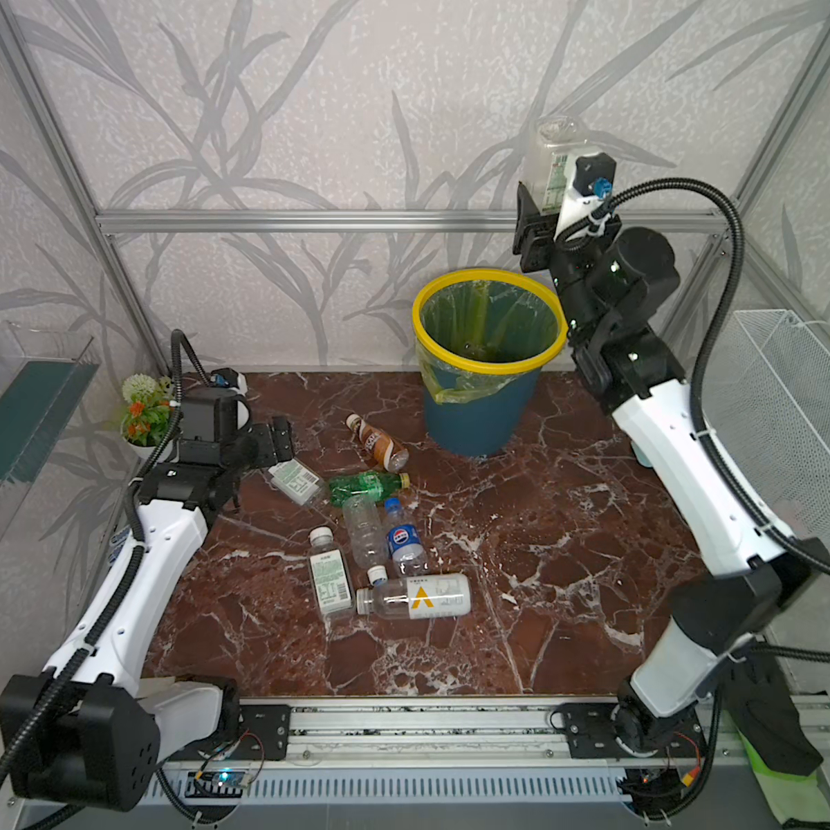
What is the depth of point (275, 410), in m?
1.17
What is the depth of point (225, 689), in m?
0.66
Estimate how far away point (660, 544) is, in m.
0.96
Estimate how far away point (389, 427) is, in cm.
113.9
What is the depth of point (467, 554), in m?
0.94
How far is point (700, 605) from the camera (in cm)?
47.9
